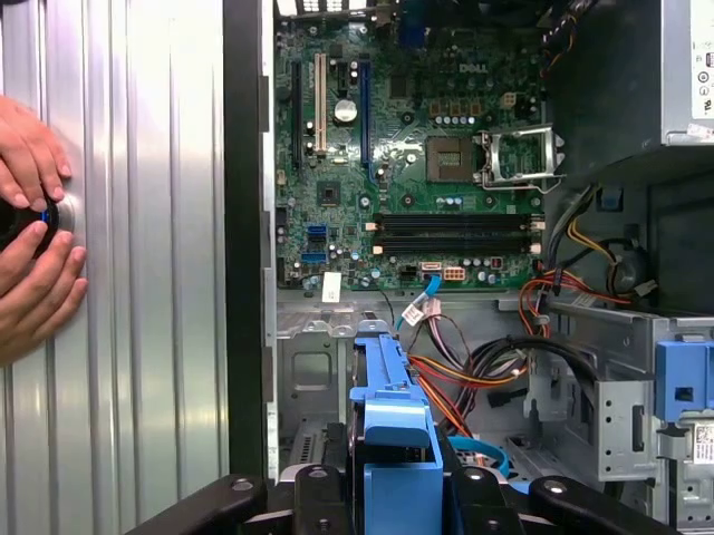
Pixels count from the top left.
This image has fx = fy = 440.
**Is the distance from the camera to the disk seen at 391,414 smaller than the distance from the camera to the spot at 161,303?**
Yes.

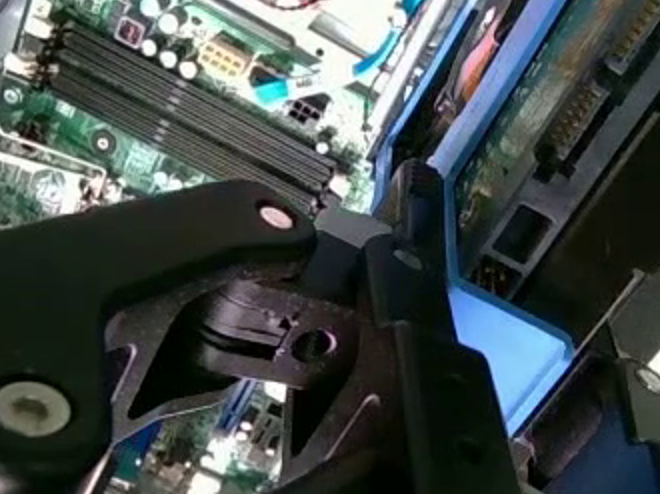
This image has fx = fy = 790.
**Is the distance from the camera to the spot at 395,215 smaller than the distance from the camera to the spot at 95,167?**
Yes.

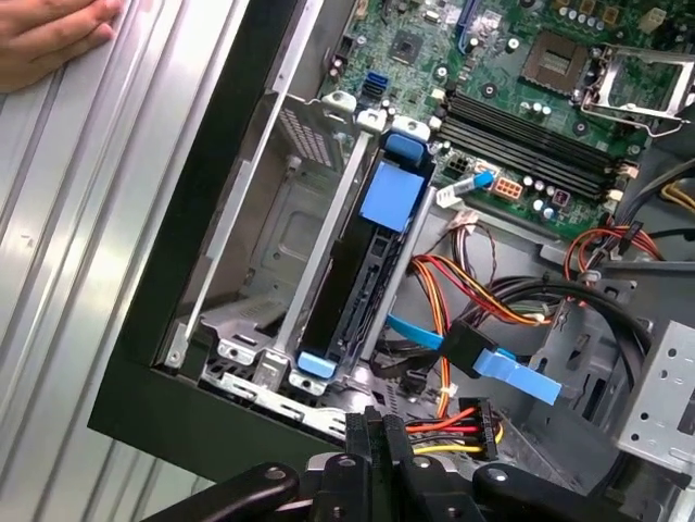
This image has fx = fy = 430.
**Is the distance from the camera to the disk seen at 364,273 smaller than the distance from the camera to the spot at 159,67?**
Yes.

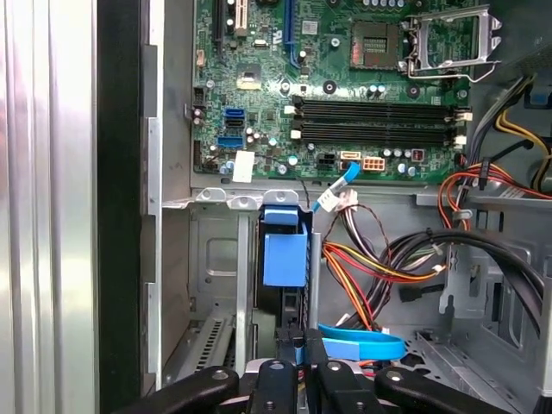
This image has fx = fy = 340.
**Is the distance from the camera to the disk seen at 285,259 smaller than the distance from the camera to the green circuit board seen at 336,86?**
Yes.

